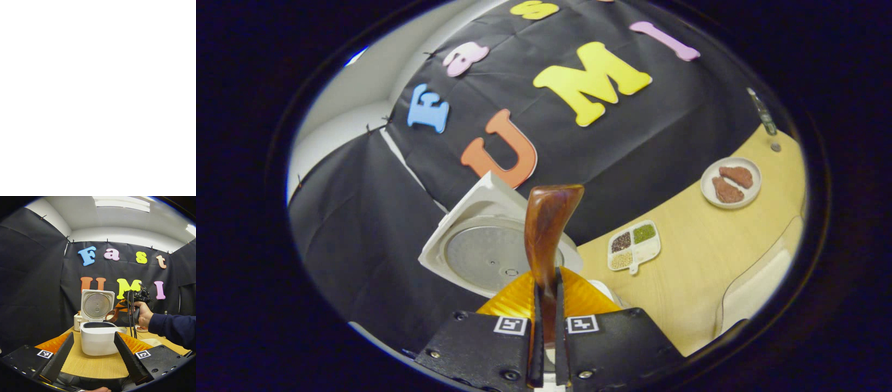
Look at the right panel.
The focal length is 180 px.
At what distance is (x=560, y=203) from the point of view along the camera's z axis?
0.289 feet

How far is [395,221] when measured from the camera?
552 millimetres

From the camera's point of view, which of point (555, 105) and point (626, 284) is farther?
point (555, 105)

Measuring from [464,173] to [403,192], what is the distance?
1.134 ft

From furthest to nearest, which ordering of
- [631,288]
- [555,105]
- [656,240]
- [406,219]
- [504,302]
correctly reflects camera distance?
[406,219] > [555,105] > [656,240] > [631,288] > [504,302]

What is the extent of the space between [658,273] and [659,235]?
13.3 cm

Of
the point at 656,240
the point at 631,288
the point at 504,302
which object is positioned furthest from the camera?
the point at 656,240

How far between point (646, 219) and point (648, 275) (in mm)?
236

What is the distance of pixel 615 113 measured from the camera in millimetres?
476

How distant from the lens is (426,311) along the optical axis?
1.485 ft

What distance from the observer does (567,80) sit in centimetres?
46.0

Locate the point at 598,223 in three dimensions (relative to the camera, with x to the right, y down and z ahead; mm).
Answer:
(210, 104, 645)

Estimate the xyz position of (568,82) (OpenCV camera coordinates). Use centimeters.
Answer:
(8.2, -45.3, 46.5)

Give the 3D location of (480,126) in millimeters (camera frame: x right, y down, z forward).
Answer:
(-245, -319, 594)

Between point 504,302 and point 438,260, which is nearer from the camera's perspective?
point 504,302

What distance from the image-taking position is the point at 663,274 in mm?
292

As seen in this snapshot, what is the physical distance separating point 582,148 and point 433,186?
0.709 meters

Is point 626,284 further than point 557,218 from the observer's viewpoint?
Yes

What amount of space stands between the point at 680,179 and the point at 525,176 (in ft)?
1.927

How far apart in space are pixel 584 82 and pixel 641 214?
0.581 m

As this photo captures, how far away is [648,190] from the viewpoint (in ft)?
1.784

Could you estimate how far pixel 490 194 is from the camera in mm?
147

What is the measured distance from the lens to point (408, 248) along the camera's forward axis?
21.48 inches
